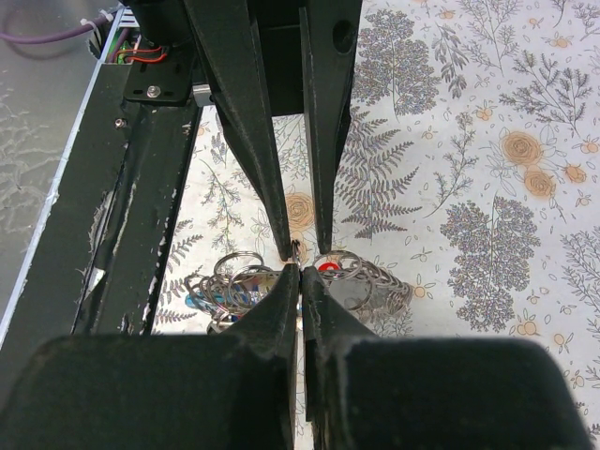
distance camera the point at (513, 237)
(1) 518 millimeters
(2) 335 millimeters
(2) 335 millimeters
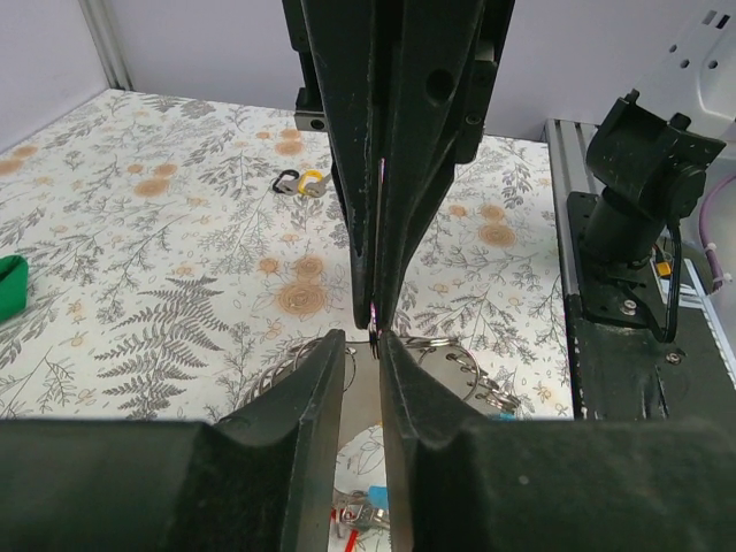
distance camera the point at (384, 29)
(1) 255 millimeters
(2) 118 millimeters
(2) 118 millimeters
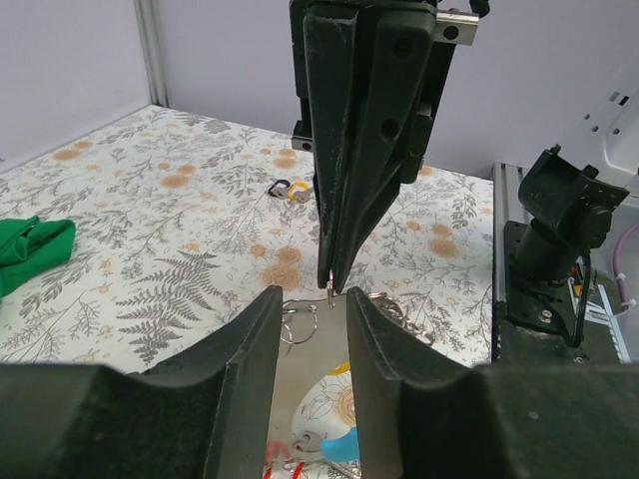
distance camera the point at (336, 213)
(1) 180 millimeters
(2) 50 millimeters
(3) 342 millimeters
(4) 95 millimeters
(1) 180 millimeters
